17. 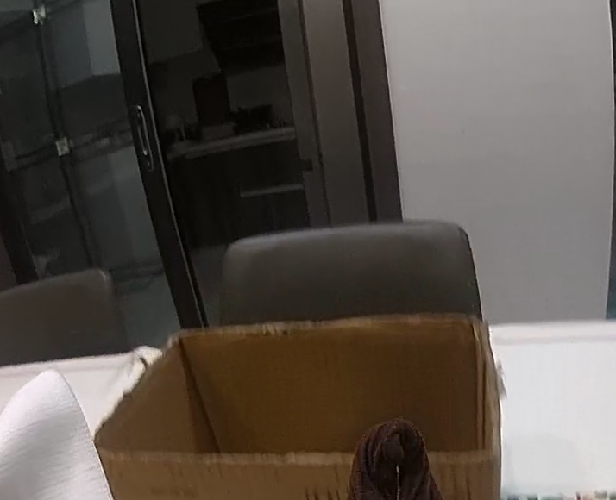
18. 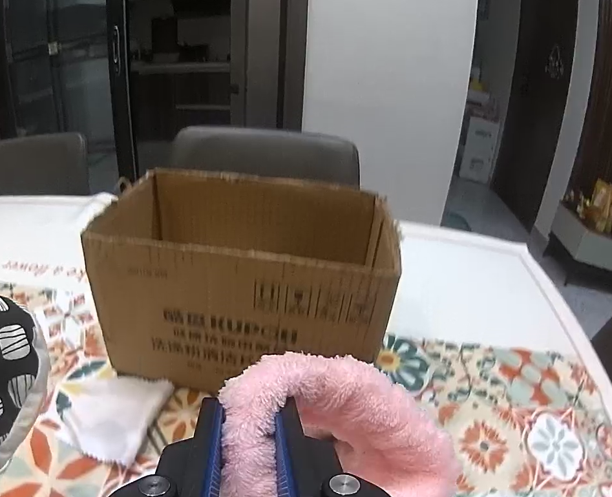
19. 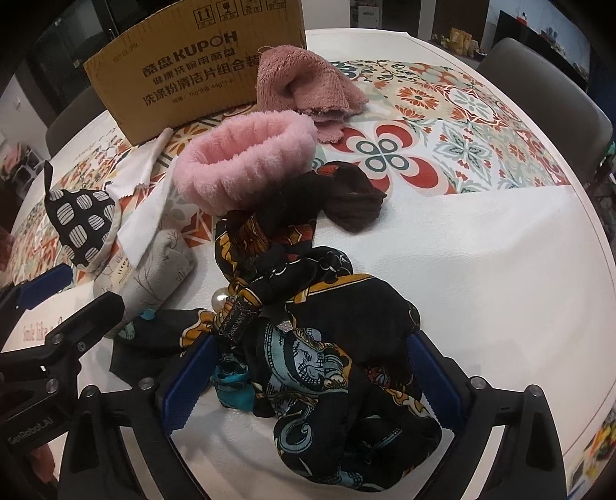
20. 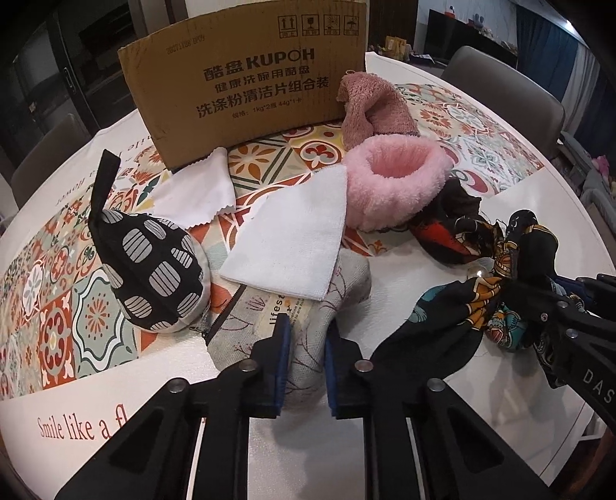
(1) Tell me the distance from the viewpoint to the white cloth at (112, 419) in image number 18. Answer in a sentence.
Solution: The white cloth at (112, 419) in image number 18 sits 0.29 m from the camera.
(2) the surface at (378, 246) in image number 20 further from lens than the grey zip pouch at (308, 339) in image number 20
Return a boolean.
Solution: True
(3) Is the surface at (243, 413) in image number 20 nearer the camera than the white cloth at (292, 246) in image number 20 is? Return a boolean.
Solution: True
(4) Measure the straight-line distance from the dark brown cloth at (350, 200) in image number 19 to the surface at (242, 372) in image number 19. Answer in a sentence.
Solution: From the dark brown cloth at (350, 200) in image number 19 to the surface at (242, 372) in image number 19 it is 0.11 m.
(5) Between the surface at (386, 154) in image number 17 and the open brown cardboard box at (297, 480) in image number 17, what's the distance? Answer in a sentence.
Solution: As the crow flies, the surface at (386, 154) in image number 17 to the open brown cardboard box at (297, 480) in image number 17 is 1.26 m.
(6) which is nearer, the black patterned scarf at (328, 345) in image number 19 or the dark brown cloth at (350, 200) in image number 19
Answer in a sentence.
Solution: Of the black patterned scarf at (328, 345) in image number 19 and the dark brown cloth at (350, 200) in image number 19, the lower depth value goes to the black patterned scarf.
